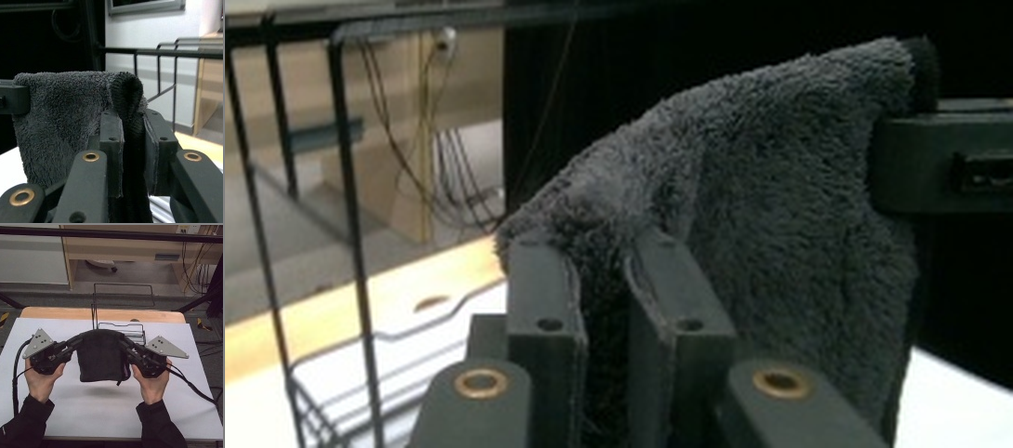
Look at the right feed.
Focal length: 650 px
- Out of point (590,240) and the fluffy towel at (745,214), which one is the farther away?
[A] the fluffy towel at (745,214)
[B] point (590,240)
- A
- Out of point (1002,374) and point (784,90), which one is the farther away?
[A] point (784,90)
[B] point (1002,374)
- B
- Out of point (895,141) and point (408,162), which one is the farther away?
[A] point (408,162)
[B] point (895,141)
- A
